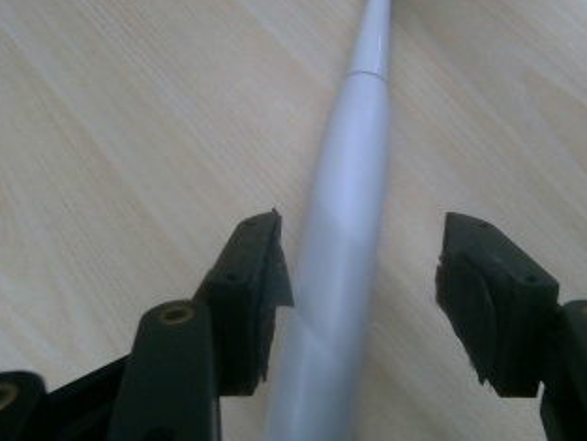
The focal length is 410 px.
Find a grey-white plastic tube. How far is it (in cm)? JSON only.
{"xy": [317, 374], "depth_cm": 11.5}
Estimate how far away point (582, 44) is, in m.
0.167
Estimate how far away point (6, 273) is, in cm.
14.5
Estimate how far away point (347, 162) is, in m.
0.141
